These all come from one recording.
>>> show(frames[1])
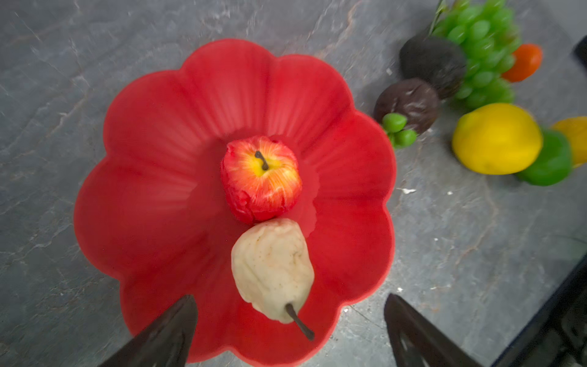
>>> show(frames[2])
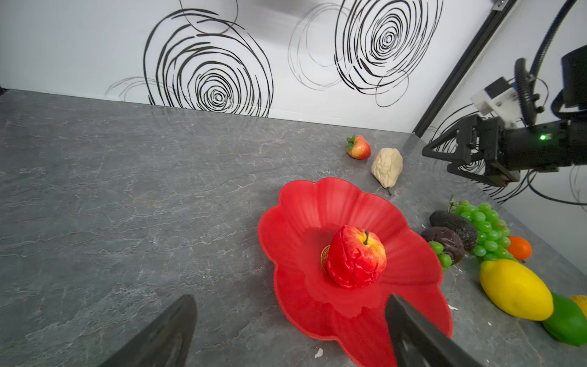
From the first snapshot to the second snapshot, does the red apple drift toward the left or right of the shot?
right
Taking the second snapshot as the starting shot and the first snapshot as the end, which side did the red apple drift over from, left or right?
right
